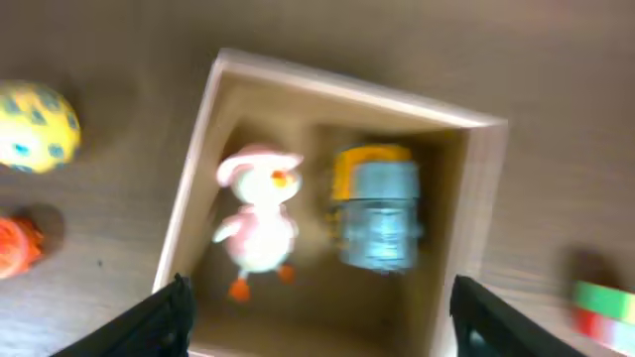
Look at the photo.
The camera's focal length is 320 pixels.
i need the depth for the container seen at (x=202, y=170)
Reply in plain English. The container seen at (x=202, y=170) lies at roughly 22.5 centimetres from the camera.
Camera-to-point at (x=401, y=42) range? Reply in plain English. The camera's distance to the point at (x=401, y=42) comes out to 32.6 centimetres.
What distance is the point at (x=600, y=221) from the camera at? Reply in plain English. The point at (x=600, y=221) lies at roughly 31.7 centimetres from the camera.
